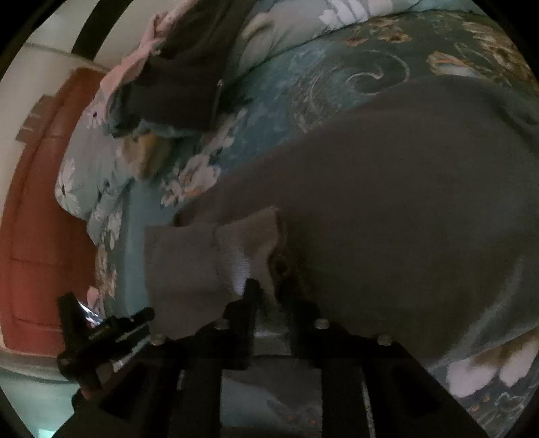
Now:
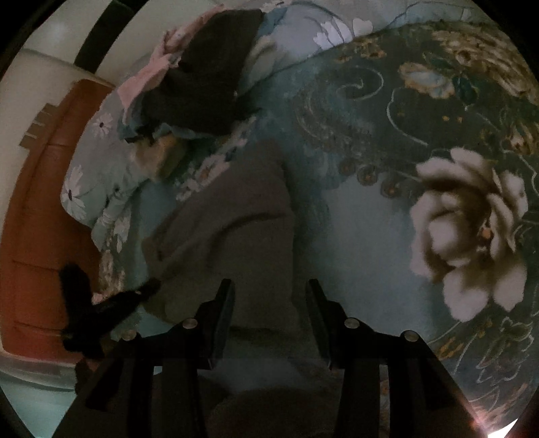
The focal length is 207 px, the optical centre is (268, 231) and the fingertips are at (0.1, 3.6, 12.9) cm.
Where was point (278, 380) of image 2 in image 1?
[257, 416]
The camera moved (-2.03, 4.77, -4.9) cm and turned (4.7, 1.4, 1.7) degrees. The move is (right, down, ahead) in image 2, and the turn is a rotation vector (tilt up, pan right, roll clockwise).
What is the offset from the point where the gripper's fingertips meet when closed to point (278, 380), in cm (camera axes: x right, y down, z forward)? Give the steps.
Match in image 1: (257, 416)
Lens distortion: too large to triangulate
Depth by eye ≈ 19.1 cm
Right of the camera ≈ 1.1 cm
Down from the camera ≈ 17.0 cm
Offset = (right, down, depth) − fingertips = (1.1, 17.0, 19.1) − (0.1, 3.6, 12.9) = (1.0, 13.4, 6.2) cm
Would closing now pinch that exact spot? no
